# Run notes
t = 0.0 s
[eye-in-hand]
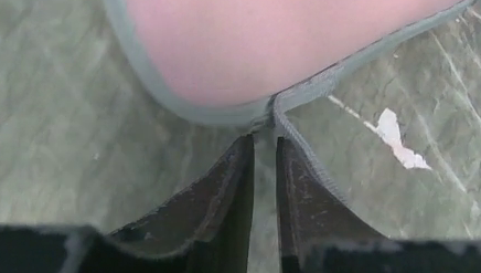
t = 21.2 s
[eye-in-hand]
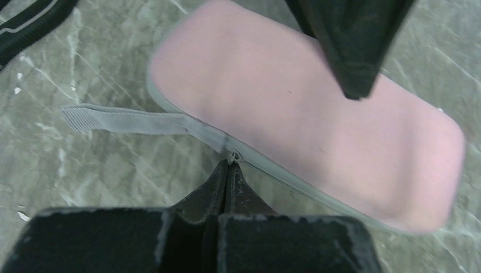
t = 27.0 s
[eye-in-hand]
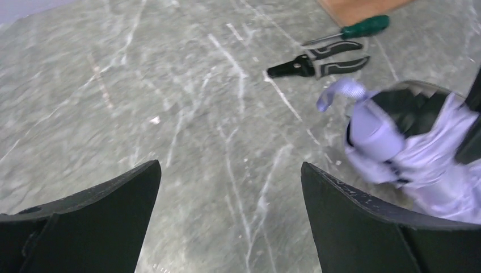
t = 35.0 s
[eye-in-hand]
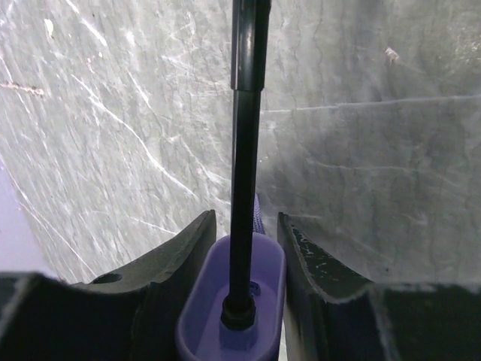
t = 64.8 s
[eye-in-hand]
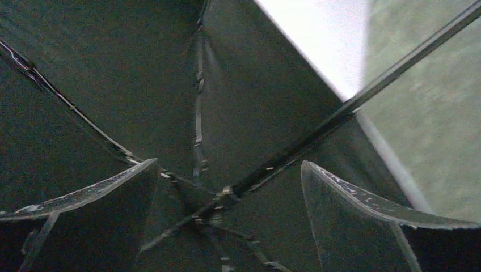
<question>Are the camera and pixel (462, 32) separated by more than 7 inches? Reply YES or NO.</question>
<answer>YES.</answer>
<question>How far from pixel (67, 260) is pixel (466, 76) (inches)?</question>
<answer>~18.7 inches.</answer>
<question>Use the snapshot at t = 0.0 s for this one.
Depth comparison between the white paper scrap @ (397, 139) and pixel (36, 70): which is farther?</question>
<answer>The white paper scrap @ (397, 139).</answer>
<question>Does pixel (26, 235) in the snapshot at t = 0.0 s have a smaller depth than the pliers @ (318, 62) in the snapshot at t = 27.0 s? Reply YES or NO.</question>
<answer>YES.</answer>
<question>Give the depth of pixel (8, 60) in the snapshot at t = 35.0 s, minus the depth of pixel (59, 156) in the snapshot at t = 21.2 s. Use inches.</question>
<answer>5.8 inches.</answer>
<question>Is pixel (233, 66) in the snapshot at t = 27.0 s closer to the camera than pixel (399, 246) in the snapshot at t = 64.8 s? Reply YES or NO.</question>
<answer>NO.</answer>
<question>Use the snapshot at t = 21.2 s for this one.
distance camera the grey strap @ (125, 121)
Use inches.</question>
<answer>~6.1 inches.</answer>
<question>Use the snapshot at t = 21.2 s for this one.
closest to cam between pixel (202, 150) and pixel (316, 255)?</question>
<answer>Pixel (316, 255).</answer>
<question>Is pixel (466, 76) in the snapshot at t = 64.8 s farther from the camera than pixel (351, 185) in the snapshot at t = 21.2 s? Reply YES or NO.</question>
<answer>YES.</answer>
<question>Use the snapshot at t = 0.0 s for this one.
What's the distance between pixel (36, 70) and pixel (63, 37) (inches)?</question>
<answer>~0.6 inches.</answer>
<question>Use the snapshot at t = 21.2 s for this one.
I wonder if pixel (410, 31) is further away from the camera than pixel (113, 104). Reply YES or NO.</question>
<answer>YES.</answer>
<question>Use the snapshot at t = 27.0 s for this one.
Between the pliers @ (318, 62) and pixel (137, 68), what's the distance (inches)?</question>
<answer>~11.1 inches.</answer>
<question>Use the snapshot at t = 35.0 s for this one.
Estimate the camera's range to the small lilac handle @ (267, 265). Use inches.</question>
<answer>~4.6 inches.</answer>
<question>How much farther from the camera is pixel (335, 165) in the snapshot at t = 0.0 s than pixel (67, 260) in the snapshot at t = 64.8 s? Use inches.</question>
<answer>4.8 inches.</answer>
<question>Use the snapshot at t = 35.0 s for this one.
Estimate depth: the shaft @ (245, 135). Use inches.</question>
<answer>~3.2 inches.</answer>
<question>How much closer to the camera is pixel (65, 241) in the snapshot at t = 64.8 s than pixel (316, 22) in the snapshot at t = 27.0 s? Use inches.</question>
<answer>14.2 inches.</answer>
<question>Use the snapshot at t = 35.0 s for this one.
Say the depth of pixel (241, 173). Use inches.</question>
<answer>~3.3 inches.</answer>
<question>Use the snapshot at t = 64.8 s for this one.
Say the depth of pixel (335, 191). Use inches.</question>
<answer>~3.8 inches.</answer>
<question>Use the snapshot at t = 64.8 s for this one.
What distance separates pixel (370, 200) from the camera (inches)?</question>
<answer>~3.4 inches.</answer>
